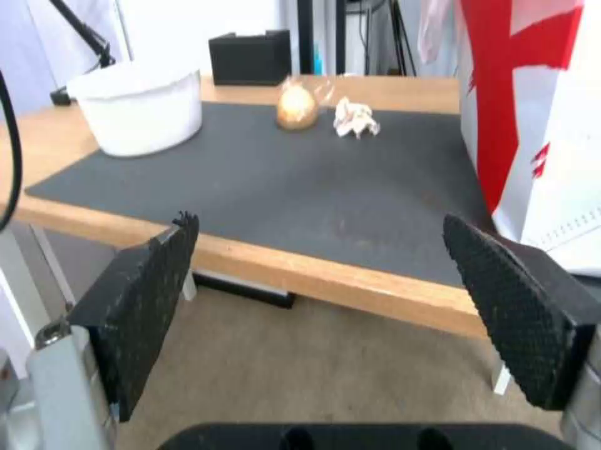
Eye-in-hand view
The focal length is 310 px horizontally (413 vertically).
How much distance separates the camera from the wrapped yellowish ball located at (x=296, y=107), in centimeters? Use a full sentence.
The camera sees the wrapped yellowish ball located at (x=296, y=107) at a depth of 54.8 cm.

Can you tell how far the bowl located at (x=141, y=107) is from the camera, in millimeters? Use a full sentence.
The bowl located at (x=141, y=107) sits 487 mm from the camera.

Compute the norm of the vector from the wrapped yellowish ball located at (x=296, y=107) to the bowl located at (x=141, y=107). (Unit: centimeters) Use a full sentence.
Measured point to point, the wrapped yellowish ball located at (x=296, y=107) and the bowl located at (x=141, y=107) are 25.7 cm apart.

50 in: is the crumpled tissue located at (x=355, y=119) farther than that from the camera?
No

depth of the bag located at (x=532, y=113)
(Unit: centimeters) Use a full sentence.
Along the camera's viewing axis, the bag located at (x=532, y=113) is 24.7 cm out.

